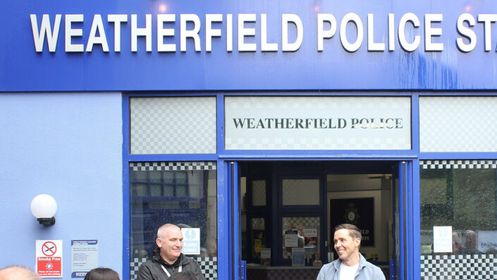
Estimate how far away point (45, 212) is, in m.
5.402
